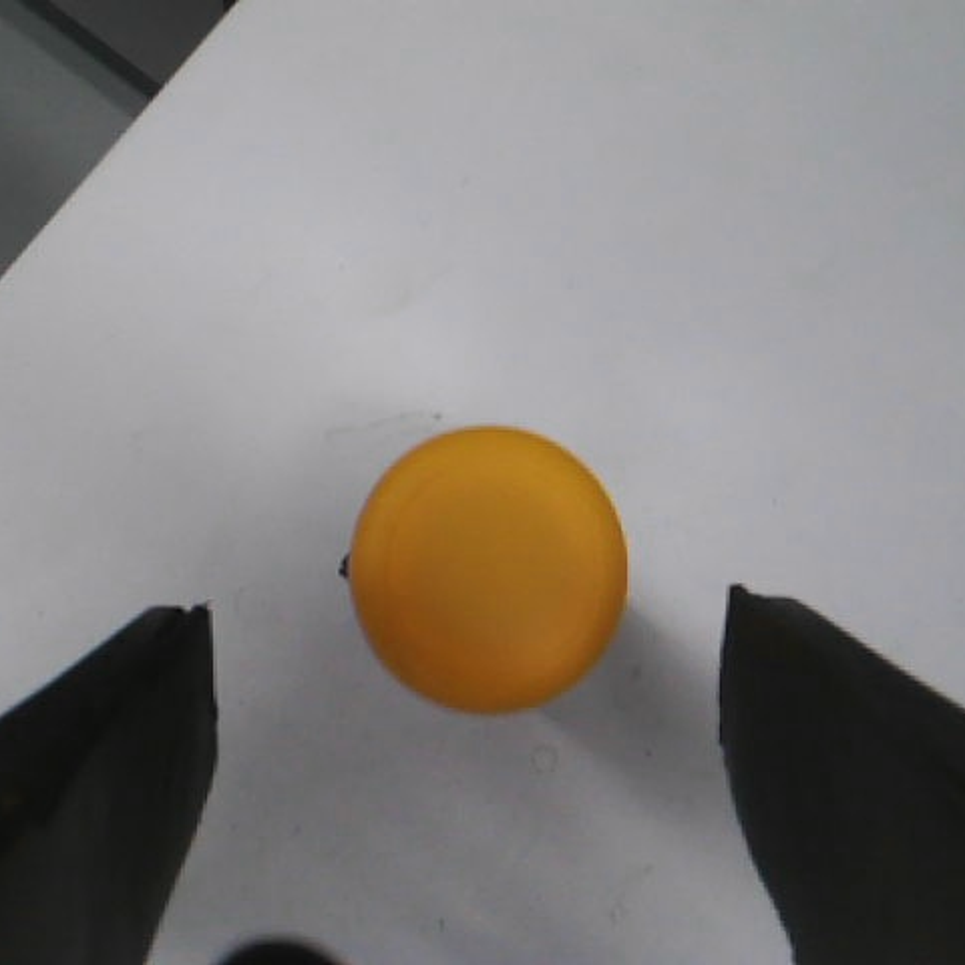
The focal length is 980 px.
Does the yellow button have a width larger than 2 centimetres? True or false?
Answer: true
